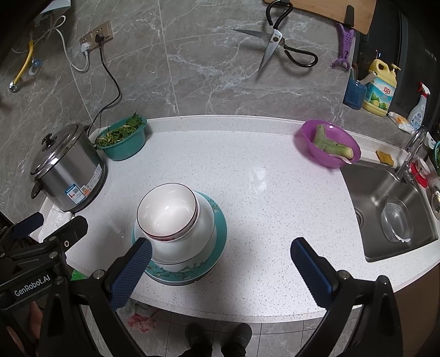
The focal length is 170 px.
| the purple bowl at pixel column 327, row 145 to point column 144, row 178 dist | 23.3 inches |
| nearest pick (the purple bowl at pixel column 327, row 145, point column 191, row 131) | the purple bowl at pixel column 327, row 145 |
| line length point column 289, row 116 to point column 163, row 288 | 24.9 inches |
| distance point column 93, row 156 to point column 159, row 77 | 13.4 inches |
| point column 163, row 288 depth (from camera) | 11.4 inches |
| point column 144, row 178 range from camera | 18.8 inches |
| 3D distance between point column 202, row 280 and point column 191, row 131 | 20.2 inches |
